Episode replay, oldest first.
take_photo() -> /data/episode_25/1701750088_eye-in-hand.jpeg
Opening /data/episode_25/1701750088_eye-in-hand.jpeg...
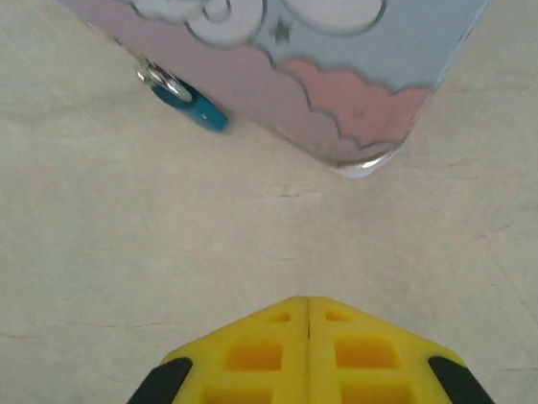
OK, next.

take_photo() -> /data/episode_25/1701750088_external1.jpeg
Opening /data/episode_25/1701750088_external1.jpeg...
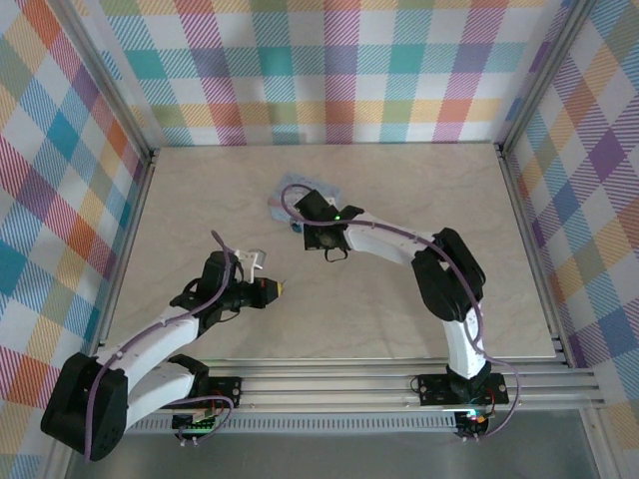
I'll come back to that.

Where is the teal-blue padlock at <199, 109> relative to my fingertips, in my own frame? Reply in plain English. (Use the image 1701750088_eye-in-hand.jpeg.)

In the tool frame, the teal-blue padlock at <199, 109> is offset from the fingertips by 4.1 cm to the left, 3.1 cm up and 7.2 cm forward.

